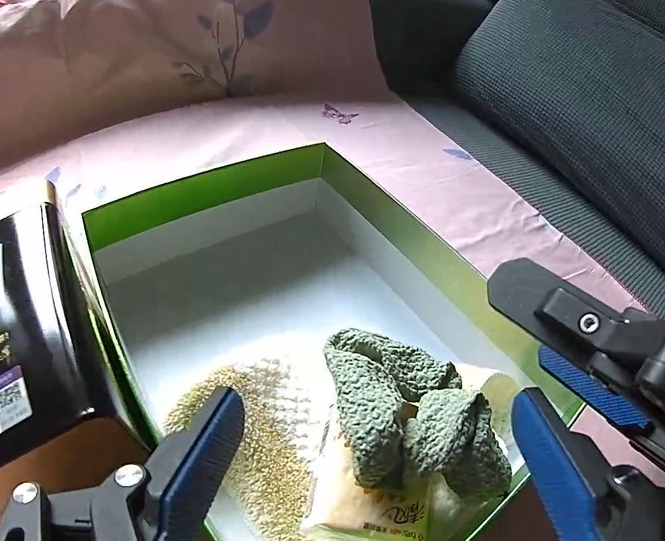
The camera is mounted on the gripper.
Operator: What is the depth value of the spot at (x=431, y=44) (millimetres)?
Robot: 651 mm
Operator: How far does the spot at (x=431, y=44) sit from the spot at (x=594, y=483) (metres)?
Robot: 0.759 m
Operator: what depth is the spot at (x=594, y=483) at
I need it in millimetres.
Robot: 63 mm
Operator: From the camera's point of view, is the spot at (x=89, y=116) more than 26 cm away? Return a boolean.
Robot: true
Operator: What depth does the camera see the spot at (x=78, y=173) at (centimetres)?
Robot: 36.6 cm
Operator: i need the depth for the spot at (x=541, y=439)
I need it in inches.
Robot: 3.4 in
